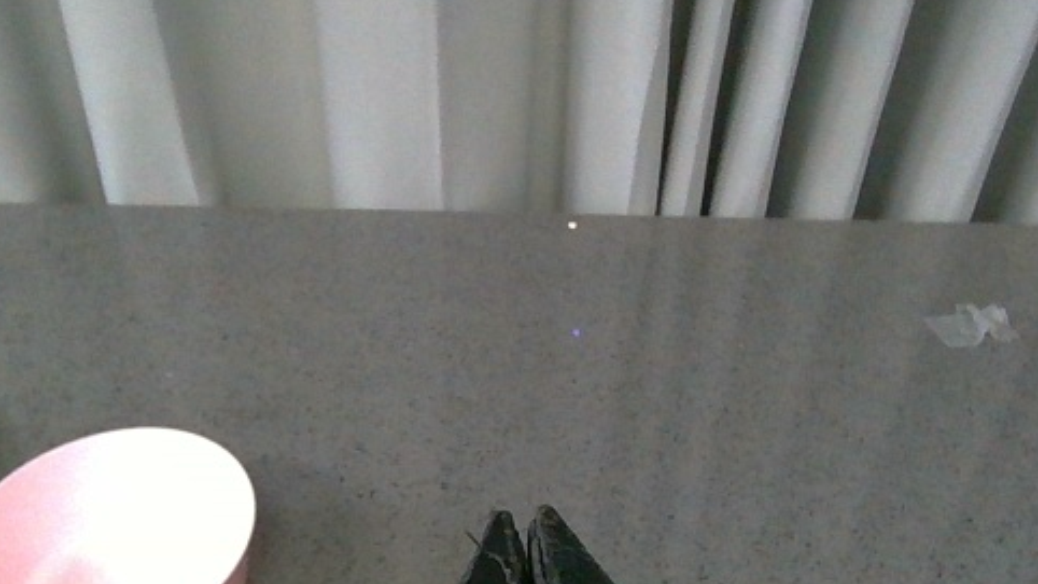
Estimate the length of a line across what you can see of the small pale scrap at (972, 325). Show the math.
True size ≈ 5.2 cm
Edges: (929, 325), (1011, 325)
Size in pixels = 1011 − 929 = 82 px
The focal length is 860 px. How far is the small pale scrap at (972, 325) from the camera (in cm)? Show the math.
Distance = focal length × true size / size in pixels = 860 × 5.2 / 82 = 54.5 cm
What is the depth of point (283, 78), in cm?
63.2
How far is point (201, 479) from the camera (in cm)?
37.7
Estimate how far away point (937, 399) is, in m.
0.47
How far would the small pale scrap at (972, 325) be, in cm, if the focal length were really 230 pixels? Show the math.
Distance = focal length × true size / size in pixels = 230 × 5.2 / 82 = 14.6 cm
